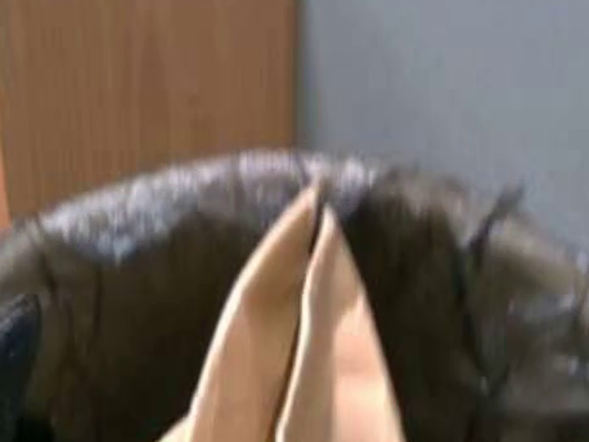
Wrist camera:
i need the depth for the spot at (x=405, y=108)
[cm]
48.8 cm

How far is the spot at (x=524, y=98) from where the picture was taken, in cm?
44.7 cm

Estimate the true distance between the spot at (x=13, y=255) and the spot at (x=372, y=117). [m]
0.377 m

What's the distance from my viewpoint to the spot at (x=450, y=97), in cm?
47.0 cm

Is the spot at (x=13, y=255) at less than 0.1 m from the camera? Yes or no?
No

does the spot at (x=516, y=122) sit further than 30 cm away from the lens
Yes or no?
Yes

